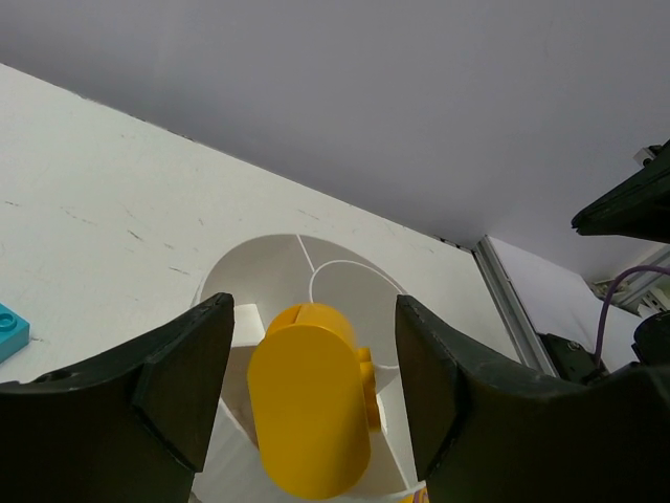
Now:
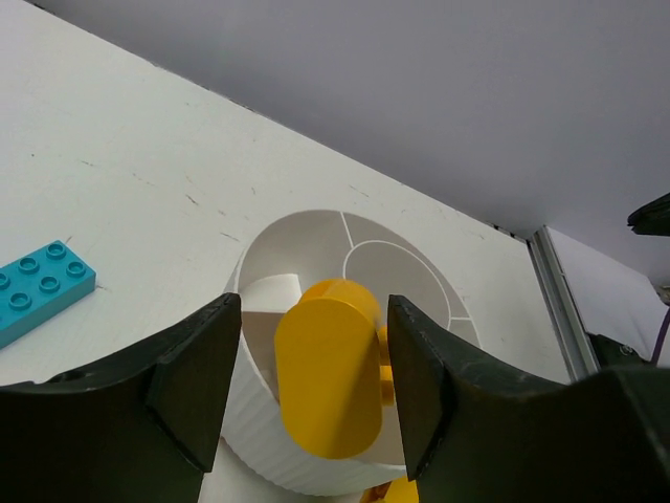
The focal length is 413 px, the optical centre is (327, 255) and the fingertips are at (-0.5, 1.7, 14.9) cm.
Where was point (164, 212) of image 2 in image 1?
[105, 250]
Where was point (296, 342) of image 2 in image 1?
[271, 377]
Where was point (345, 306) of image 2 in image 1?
[320, 330]
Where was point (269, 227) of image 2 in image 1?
[225, 256]
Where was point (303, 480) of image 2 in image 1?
out of view
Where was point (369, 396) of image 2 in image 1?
[354, 424]
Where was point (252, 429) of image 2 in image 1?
[227, 478]
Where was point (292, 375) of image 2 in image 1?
[269, 415]
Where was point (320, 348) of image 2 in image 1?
[297, 380]
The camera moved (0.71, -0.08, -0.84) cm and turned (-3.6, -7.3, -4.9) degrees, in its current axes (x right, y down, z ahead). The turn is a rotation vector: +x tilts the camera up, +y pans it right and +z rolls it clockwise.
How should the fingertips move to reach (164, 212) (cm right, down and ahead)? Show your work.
Match in image 1: (105, 250)
Lens distortion: small
Corrected for the turn = (105, 250) rotated by (3.6, 7.3, 4.9) degrees = (170, 209)
Shift in x = 170 - 164 = 6 px, too small to triangulate
Depth by eye ≈ 31.6 cm
Right of the camera = (x - centre x) * depth / focal length = (164 - 327) * 31.6 / 413 = -12.5 cm
Down from the camera = (y - centre y) * depth / focal length = (212 - 255) * 31.6 / 413 = -3.3 cm
From the fingertips = (right, down, depth) - fingertips = (-12.5, -3.3, 31.6) - (-0.5, 1.7, 14.9) = (-12.0, -5.0, 16.7) cm
Between the fingers? no
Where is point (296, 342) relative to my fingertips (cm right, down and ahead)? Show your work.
Match in image 1: (271, 377)
Lens distortion: small
Corrected for the turn = (271, 377) rotated by (3.6, 7.3, 4.9) degrees = (316, 345)
Shift in x = 316 - 296 = 20 px
Pixels from centre = 316 - 327 = -11 px
Depth = (focal length * move right - pixels from centre * move ahead) / shift = (413 * 0.71 - (-11) * (-0.84)) / 20 = (293.23 - 9.24) / 20 = 283.99 / 20 = 14.2 cm
Right of the camera = (x - centre x) * depth / focal length = (296 - 327) * 14.2 / 413 = -1.1 cm
Down from the camera = (y - centre y) * depth / focal length = (342 - 255) * 14.2 / 413 = 3.0 cm
From the fingertips = (right, down, depth) - fingertips = (-1.1, 3.0, 14.2) - (-0.5, 1.7, 14.9) = (-0.6, 1.3, -0.7) cm
Between the fingers? yes
